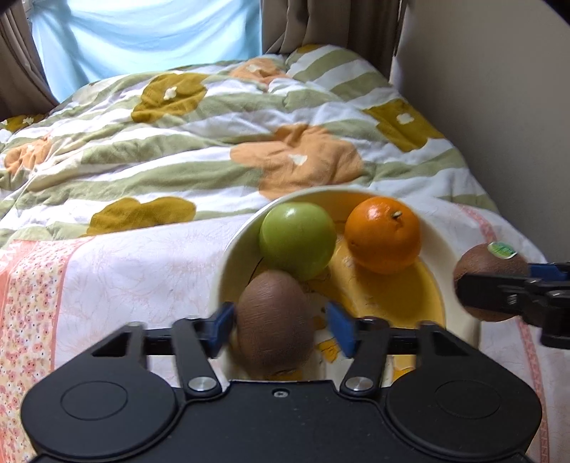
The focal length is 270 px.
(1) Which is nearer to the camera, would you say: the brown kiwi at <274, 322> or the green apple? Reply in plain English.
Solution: The brown kiwi sits closer.
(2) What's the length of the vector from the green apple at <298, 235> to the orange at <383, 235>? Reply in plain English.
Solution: Straight line: 5.9 centimeters.
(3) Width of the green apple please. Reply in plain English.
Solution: It measures about 5.3 centimeters.
